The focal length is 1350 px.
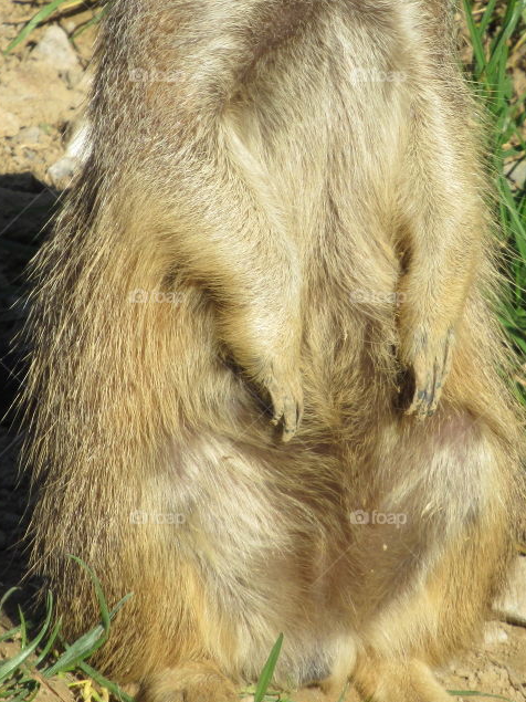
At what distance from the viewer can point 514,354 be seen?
12.8ft

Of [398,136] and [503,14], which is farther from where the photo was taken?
[503,14]

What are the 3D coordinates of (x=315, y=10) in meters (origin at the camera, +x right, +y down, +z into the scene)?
(0.12, -0.80, 3.12)

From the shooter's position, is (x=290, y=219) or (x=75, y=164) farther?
(x=75, y=164)

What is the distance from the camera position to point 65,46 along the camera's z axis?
198 inches

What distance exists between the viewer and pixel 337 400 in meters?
3.41

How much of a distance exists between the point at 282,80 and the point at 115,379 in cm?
82

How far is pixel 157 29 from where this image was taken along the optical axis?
9.93 ft

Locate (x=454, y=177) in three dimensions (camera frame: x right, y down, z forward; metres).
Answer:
(0.48, -0.43, 3.35)

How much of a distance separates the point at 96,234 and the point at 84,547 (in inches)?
29.5

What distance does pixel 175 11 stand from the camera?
9.89ft

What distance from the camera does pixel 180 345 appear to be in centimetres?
328

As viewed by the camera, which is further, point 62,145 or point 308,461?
point 62,145

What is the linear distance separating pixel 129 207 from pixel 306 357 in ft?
1.94

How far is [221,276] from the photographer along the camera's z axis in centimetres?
314

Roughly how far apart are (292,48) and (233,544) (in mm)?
1201

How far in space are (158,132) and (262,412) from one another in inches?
29.9

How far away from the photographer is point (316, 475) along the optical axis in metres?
3.40

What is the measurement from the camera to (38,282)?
397cm

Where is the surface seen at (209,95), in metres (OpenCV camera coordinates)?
(-0.12, -0.58, 3.04)

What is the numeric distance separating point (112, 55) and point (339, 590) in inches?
56.3
